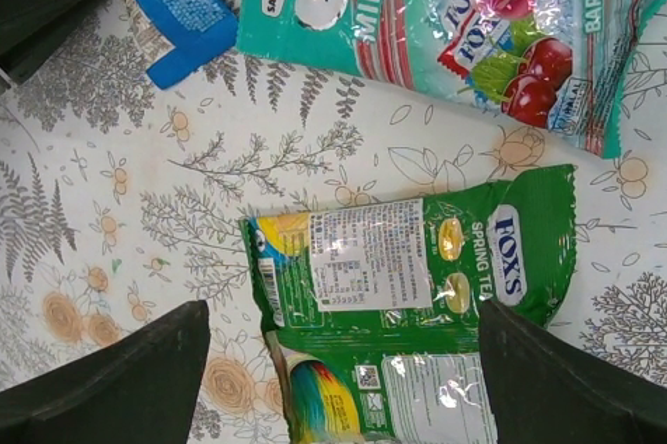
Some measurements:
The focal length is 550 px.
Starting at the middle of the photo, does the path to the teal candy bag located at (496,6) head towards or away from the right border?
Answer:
Towards.
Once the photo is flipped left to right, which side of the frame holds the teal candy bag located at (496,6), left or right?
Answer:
Left.
